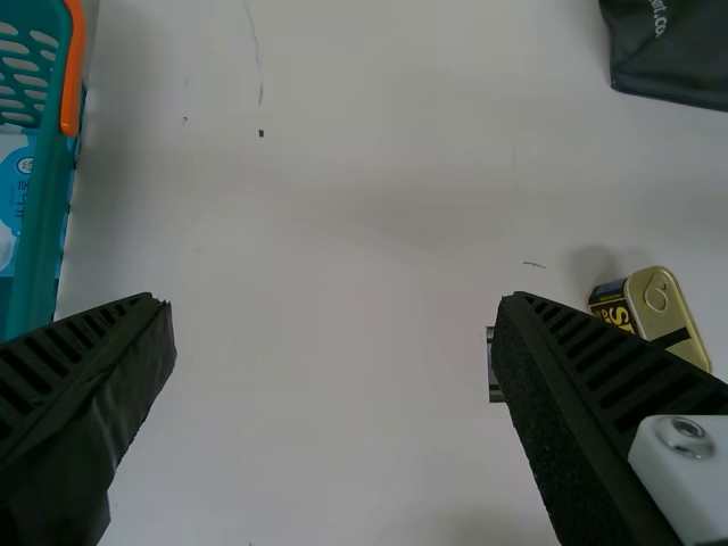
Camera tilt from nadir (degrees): 18°
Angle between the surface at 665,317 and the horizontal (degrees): 5°
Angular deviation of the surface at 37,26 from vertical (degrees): 7°
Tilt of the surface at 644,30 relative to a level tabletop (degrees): 42°
